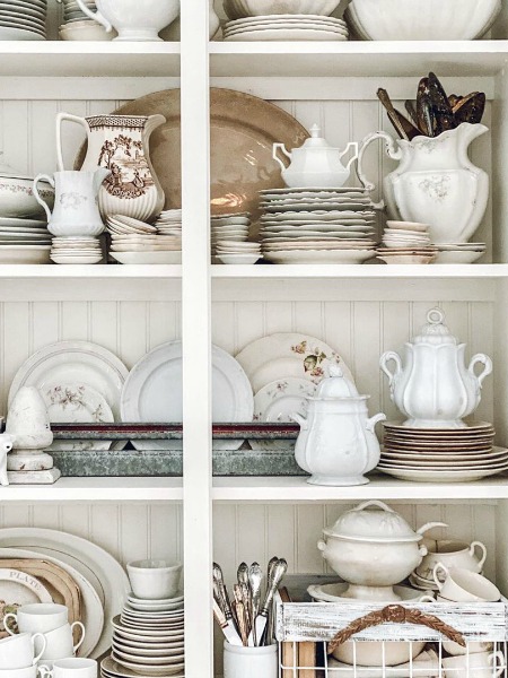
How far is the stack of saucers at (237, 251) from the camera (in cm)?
191.7
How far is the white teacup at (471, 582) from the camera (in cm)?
192.6
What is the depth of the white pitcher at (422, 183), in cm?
197.6
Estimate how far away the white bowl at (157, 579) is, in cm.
194.4
